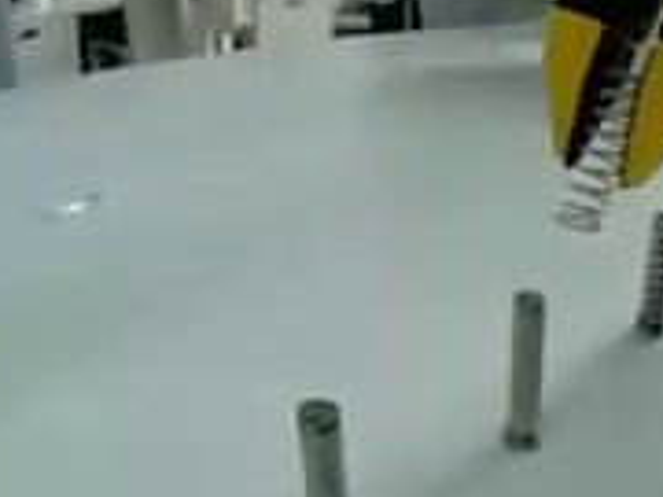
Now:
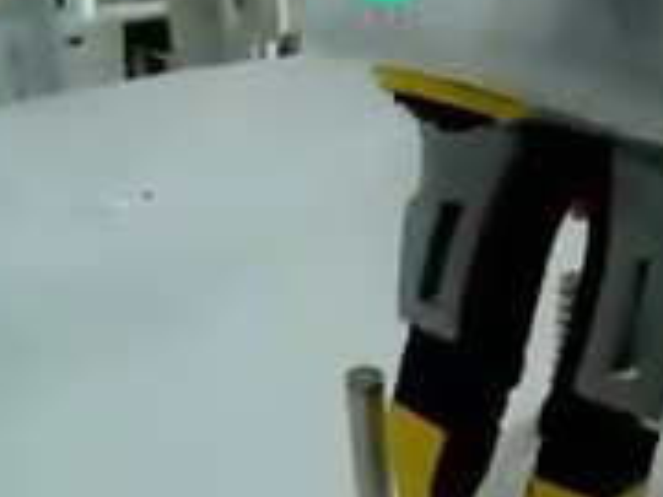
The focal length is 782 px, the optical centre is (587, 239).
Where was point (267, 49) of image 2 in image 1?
[221, 42]
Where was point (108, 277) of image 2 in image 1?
[59, 284]
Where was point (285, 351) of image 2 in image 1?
[242, 362]
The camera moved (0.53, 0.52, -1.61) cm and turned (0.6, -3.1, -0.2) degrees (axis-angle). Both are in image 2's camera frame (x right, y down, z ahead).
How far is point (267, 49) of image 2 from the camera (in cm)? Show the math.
Match in image 1: (221, 42)
Lens distortion: too large to triangulate
Estimated depth: about 285.7 cm
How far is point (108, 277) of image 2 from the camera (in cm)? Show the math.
Match in image 1: (59, 284)
Lens distortion: too large to triangulate
Estimated depth: about 39.3 cm
